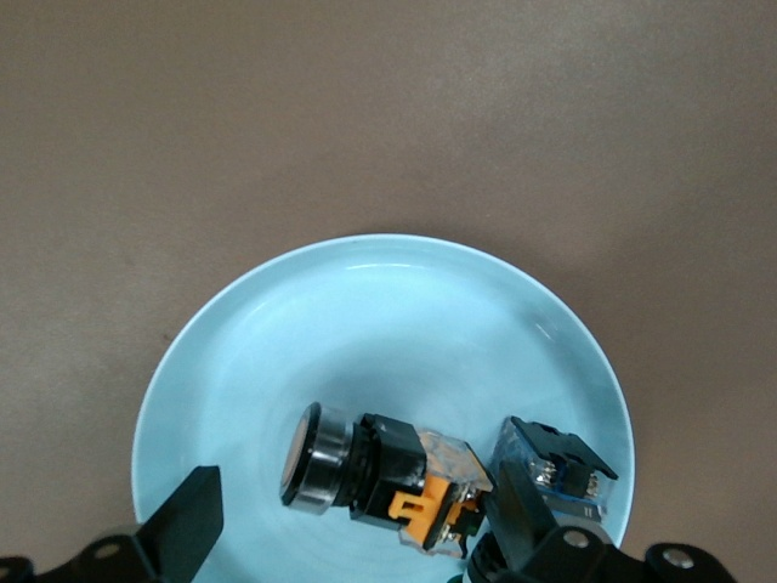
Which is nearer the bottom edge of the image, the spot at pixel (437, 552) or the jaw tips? the spot at pixel (437, 552)
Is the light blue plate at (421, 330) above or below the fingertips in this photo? above
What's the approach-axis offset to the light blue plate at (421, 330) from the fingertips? 2.3 centimetres
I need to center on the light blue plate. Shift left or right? right
